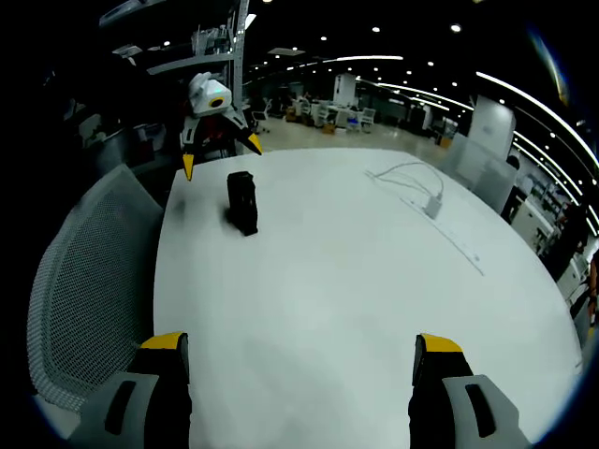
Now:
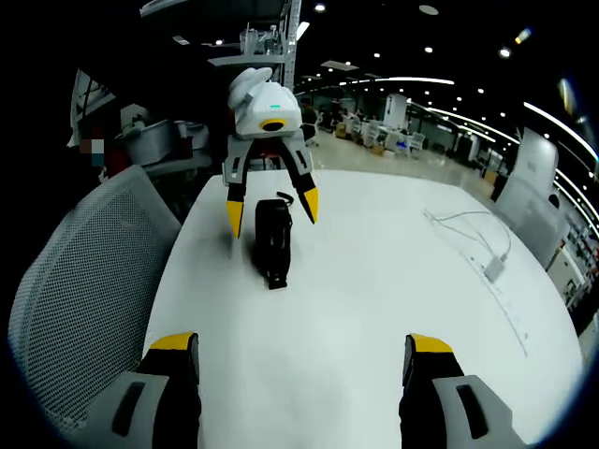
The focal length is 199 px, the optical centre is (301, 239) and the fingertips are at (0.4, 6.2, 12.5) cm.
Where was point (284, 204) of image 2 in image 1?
[248, 174]
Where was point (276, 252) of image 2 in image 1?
[246, 209]
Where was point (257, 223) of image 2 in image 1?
[230, 191]
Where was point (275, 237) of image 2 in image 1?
[245, 195]
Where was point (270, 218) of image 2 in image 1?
[239, 184]
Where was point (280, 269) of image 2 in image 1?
[250, 222]
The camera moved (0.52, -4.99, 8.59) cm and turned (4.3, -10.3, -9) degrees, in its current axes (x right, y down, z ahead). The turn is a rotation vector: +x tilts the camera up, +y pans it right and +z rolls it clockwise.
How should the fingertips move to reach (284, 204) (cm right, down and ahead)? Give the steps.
In image 1: (248, 174)
Lens distortion: too large to triangulate
Depth ≈ 25.7 cm
Right of the camera = (x − centre x) × depth / focal length = (284 − 301) × 25.7 / 199 = -2.2 cm
Down from the camera = (y − centre y) × depth / focal length = (204 − 239) × 25.7 / 199 = -4.5 cm
Offset = (right, down, depth) − fingertips = (-2.2, -4.5, 25.7) − (0.4, 6.2, 12.5) = (-2.6, -10.7, 13.2) cm
Between the fingers? no
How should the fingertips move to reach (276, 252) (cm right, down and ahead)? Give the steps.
In image 1: (246, 209)
Lens distortion: small
With the camera's turn undone = (246, 209) rotated by (-4.3, 10.3, 9) degrees = (287, 220)
Shift in y = 220 − 252 = -32 px
Pixels from centre = 220 − 239 = -19 px
Depth = (focal length × move down − pixels from centre × move ahead) / shift = (199 × (-4.99) − (-19) × 8.59) / (-32) = (-993.01 − (-163.21)) / (-32) = -829.8 / (-32) = 25.9 cm
Right of the camera = (x − centre x) × depth / focal length = (276 − 301) × 25.9 / 199 = -3.3 cm
Down from the camera = (y − centre y) × depth / focal length = (252 − 239) × 25.9 / 199 = 1.7 cm
Offset = (right, down, depth) − fingertips = (-3.3, 1.7, 25.9) − (0.4, 6.2, 12.5) = (-3.7, -4.5, 13.4) cm
Between the fingers? no
